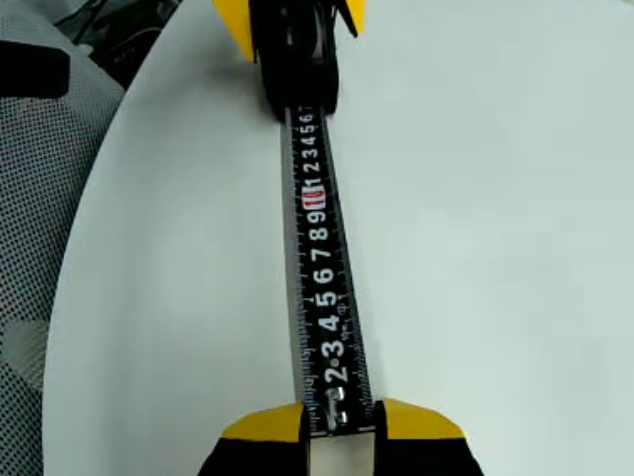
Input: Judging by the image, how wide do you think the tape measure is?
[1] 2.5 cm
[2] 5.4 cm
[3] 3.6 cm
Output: 1
